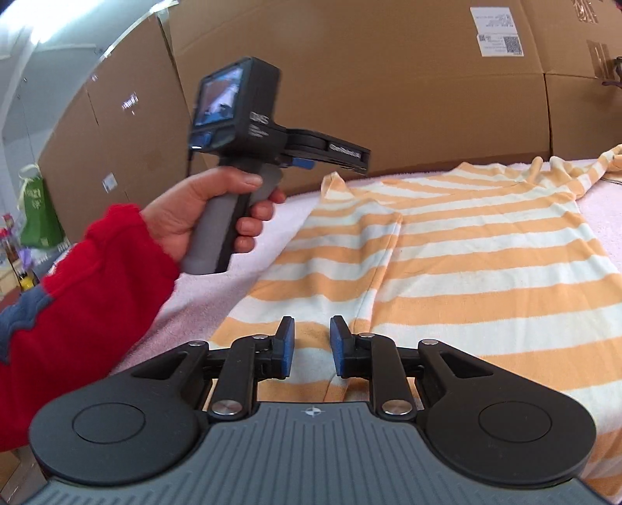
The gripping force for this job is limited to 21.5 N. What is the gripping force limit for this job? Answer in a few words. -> 21.5 N
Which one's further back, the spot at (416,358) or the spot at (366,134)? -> spot at (366,134)
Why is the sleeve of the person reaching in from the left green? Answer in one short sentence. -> The sleeve is not green; it is mostly red.
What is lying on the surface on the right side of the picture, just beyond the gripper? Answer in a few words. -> A striped cloth or garment
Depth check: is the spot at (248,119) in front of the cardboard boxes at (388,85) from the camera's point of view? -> yep
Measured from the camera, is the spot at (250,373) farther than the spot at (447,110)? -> nope
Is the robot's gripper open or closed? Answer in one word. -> Open
